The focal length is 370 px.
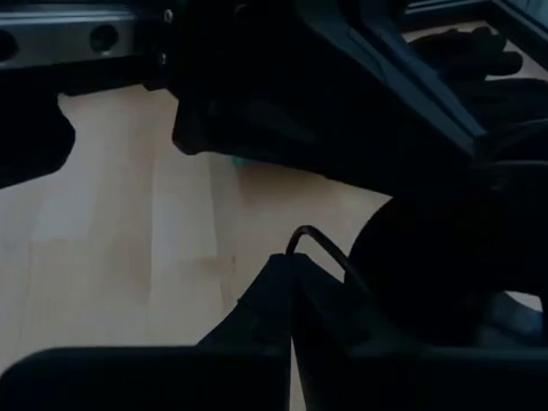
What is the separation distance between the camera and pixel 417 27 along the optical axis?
15.12 inches

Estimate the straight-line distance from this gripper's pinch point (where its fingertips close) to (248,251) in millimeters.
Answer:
126

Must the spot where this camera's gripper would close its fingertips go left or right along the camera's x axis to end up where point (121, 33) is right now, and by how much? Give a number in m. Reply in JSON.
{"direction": "left", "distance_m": 0.039}

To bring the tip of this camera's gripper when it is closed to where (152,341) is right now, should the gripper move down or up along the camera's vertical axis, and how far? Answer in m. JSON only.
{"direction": "down", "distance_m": 0.056}

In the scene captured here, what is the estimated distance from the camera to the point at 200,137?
0.105 meters

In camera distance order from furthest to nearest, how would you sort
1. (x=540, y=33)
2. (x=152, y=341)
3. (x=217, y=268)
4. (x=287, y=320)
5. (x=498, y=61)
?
(x=540, y=33) > (x=498, y=61) > (x=217, y=268) > (x=152, y=341) > (x=287, y=320)

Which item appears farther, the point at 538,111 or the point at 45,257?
the point at 538,111

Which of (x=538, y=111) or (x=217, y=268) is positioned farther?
(x=538, y=111)

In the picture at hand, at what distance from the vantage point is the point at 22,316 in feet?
0.700

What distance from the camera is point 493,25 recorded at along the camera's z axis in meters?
0.373

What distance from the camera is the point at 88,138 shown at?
0.318 meters

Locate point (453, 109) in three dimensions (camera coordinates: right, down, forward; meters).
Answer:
(0.042, -0.023, 0.089)

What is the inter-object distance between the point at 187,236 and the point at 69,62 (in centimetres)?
17.4

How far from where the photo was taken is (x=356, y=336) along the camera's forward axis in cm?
6.2

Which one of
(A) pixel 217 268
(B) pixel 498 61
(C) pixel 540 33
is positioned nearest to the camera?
(A) pixel 217 268

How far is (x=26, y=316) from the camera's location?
21.3cm

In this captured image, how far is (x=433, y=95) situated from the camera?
8.9 cm

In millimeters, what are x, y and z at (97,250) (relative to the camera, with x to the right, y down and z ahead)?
(-118, 30, 241)

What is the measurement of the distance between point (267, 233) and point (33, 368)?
0.684 ft

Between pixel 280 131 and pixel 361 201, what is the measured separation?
16.5 cm

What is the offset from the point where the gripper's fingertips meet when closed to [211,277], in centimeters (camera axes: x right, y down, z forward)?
(-4.3, 2.5, 11.3)

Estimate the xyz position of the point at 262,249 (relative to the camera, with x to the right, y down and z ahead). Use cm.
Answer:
(-0.8, 2.8, 23.3)

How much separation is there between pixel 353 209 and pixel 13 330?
0.222 metres

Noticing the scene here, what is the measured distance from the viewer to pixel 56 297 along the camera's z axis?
0.723ft

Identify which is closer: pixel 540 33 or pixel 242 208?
pixel 242 208

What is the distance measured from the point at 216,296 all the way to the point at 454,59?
24.9cm
